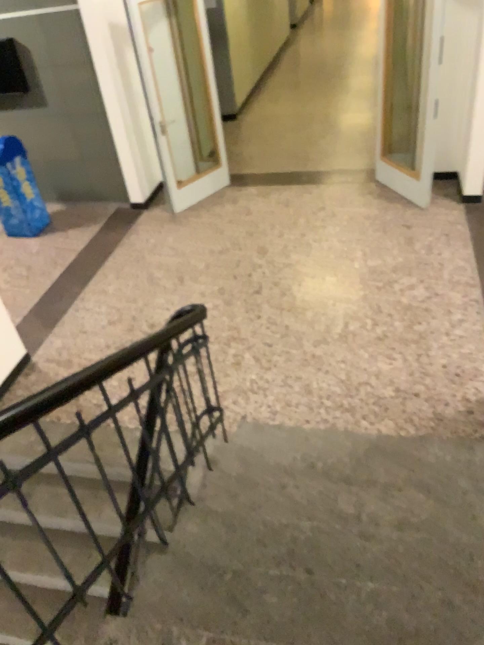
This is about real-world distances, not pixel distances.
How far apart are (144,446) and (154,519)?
14.4 inches

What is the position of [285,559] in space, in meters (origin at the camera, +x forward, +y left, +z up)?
(2.08, -0.17, -0.93)

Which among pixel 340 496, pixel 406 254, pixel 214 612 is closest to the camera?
pixel 214 612

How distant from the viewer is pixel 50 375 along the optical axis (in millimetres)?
4086

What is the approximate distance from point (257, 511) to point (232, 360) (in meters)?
1.75

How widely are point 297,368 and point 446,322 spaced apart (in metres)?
1.20

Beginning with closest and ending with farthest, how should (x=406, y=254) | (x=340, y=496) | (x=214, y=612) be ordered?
(x=214, y=612)
(x=340, y=496)
(x=406, y=254)

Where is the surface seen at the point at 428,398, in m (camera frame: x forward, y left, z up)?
(3.51, -1.22, -0.53)

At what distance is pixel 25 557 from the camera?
299 centimetres

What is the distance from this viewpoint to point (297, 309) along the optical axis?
445 cm

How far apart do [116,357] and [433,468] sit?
1719 mm

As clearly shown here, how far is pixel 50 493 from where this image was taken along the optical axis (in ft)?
10.8

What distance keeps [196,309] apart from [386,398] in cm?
155

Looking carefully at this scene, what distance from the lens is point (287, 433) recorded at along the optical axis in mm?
3217

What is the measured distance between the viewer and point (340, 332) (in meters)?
4.16

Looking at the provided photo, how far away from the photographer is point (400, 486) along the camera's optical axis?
2.55 m

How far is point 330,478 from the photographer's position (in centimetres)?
264

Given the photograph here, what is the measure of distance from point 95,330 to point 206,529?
8.55 feet

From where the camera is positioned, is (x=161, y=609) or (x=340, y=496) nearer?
(x=161, y=609)

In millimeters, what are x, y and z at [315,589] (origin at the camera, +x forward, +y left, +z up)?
(1894, -259, -957)

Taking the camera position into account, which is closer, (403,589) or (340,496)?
(403,589)

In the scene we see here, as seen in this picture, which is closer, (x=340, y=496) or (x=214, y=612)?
(x=214, y=612)

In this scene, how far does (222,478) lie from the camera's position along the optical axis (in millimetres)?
2682
